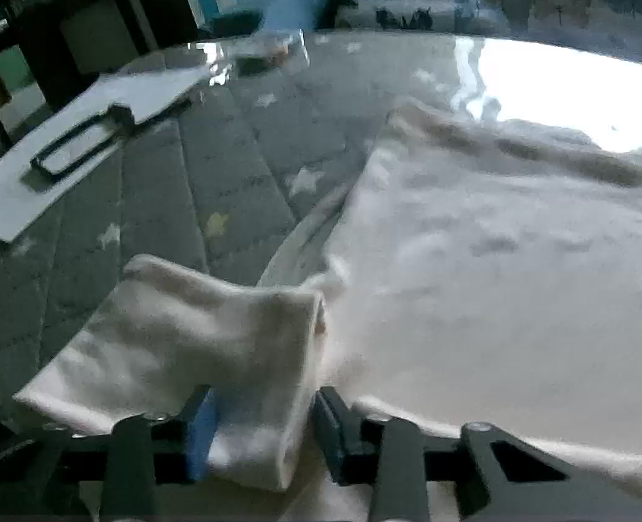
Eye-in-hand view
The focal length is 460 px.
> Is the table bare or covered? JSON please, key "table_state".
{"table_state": "covered"}
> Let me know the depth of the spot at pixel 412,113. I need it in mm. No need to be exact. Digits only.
282
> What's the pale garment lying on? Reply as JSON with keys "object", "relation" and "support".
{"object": "pale garment", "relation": "on", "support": "table with a grey star-patterned cover"}
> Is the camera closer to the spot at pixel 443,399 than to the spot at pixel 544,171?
Yes
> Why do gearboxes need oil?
Oil cuts friction and wear between the gear teeth and helps carry heat away.
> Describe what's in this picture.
Two dark gripper jaws are at the bottom edge, over a cream-coloured garment spread on a table with a grey star-patterned cover, with a white sheet and a black frame-shaped object off to the left.
